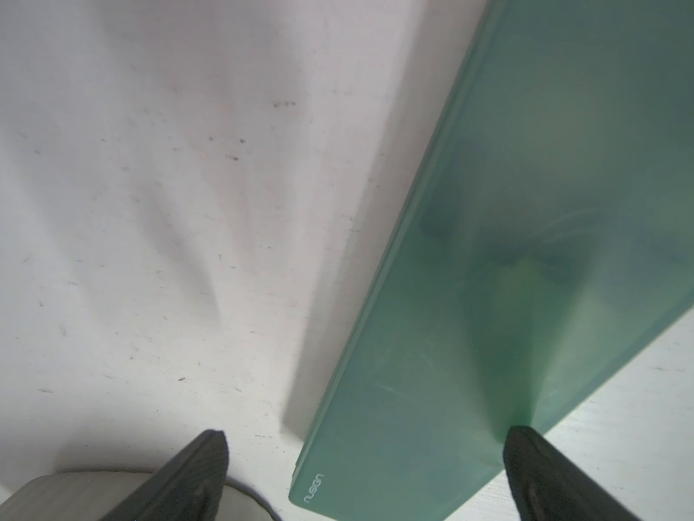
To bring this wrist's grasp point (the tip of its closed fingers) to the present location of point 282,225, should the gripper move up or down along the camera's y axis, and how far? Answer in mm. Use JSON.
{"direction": "up", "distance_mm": 65}

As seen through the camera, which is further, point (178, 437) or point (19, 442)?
point (19, 442)

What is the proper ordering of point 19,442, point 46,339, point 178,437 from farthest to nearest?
point 19,442
point 178,437
point 46,339

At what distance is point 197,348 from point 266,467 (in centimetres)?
8.9

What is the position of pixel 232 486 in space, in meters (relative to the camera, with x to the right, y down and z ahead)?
(-0.075, 0.138, 0.184)

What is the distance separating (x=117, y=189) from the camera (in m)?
0.105

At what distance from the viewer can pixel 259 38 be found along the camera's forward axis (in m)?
0.078

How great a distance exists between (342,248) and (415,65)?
53 mm

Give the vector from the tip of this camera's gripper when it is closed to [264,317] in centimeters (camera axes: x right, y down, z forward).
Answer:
(-3.7, -3.1, 2.6)

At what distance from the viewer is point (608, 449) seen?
0.121m

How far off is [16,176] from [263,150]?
10.1cm

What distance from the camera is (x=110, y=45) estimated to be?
0.085 metres

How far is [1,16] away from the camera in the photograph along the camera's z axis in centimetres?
8.6

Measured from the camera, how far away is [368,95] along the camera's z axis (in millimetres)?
80

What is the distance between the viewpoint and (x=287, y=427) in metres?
0.151

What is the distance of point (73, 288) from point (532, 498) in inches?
7.39

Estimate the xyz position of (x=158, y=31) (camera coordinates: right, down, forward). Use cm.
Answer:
(-5.3, -6.0, 8.2)

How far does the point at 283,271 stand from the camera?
0.108 metres

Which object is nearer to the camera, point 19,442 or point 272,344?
point 272,344

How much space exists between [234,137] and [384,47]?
1.92 inches

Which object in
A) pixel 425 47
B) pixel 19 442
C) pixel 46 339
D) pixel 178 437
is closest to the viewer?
pixel 425 47

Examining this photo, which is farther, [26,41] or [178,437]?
[178,437]

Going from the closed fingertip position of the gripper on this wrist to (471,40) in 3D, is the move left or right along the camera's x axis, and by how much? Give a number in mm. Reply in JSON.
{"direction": "right", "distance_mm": 26}

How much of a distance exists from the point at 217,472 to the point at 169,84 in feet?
0.372

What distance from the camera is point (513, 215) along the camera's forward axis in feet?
0.243

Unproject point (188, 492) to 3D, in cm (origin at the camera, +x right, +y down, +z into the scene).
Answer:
(-4.4, 6.0, 7.7)

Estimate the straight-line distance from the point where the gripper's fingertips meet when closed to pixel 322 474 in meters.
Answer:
0.047
